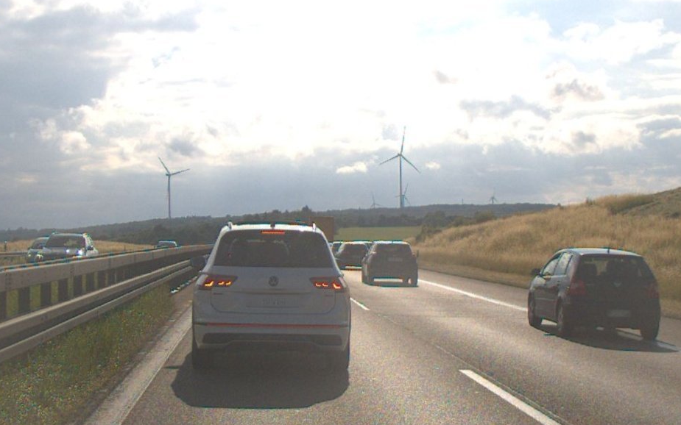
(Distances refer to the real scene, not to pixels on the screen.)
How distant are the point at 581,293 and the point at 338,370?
309 inches

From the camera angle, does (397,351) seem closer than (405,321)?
Yes

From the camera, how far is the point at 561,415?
10550mm

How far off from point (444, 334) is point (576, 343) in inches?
89.8

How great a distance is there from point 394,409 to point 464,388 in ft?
5.81

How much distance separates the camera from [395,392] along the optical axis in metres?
12.0

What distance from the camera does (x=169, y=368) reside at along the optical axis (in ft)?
45.2

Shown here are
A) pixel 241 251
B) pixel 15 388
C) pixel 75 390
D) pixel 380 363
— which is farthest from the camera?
pixel 380 363

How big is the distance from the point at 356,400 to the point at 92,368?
2.78 metres

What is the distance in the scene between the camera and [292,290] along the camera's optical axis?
12730 millimetres

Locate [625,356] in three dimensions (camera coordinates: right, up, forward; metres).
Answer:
(3.88, -1.88, 16.45)

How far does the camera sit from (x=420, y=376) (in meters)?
13.4

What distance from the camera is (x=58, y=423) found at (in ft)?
31.2

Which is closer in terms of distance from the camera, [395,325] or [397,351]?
[397,351]

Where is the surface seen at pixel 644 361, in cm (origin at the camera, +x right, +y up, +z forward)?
(400, -187, 1589)

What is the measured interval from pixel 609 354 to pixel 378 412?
7.25 metres

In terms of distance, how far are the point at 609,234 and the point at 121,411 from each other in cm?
6683

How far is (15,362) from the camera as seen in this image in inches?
429

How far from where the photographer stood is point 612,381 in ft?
43.3

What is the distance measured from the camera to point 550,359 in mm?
15729

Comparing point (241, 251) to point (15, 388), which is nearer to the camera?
point (15, 388)

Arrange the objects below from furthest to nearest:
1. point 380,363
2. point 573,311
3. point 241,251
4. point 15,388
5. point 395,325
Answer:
point 395,325 > point 573,311 > point 380,363 > point 241,251 > point 15,388

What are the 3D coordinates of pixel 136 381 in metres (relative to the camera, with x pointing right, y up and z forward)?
(-2.17, -1.71, 12.51)
